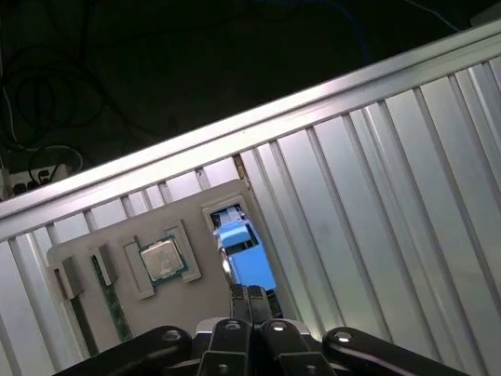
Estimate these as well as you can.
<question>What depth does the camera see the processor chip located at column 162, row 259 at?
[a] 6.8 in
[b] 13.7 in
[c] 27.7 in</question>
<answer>[b]</answer>
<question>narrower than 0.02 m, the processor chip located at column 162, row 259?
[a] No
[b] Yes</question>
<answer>[a]</answer>
